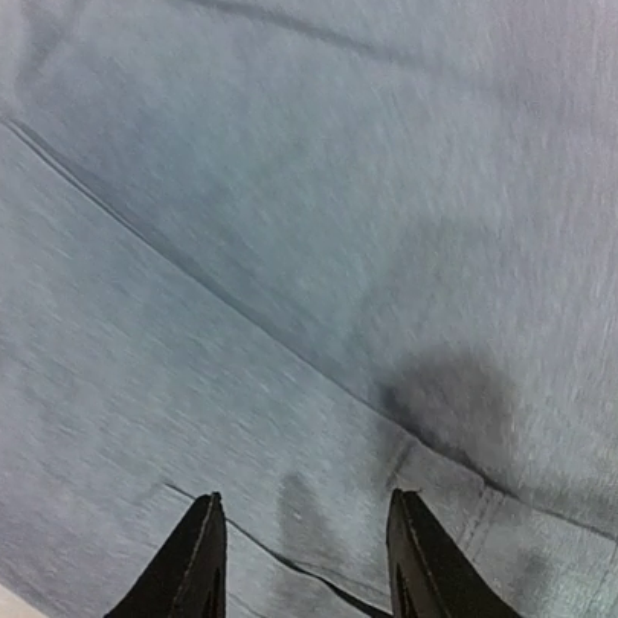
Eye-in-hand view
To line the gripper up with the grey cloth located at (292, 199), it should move 0.00 m left and 0.03 m up.
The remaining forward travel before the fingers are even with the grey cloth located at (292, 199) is 0.10 m.
